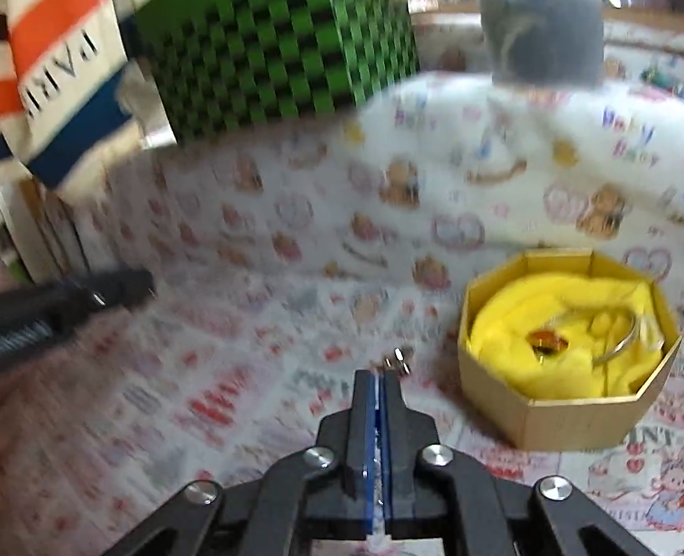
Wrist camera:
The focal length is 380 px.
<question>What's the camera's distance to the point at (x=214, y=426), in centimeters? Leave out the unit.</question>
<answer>21.4</answer>
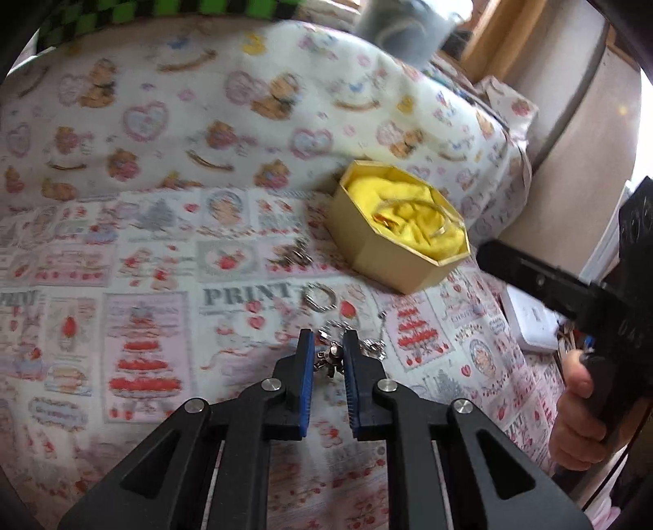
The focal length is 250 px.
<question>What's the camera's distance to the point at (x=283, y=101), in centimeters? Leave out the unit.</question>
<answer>14.4</answer>
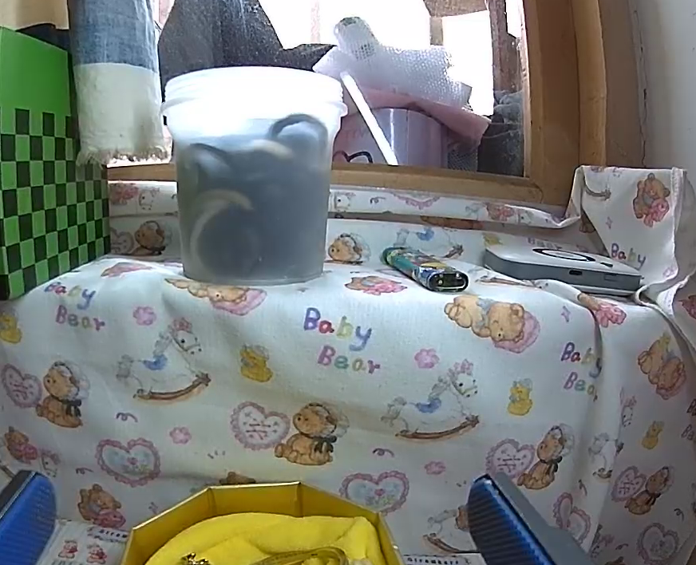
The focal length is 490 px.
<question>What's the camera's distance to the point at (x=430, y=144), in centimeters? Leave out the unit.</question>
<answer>42.2</answer>
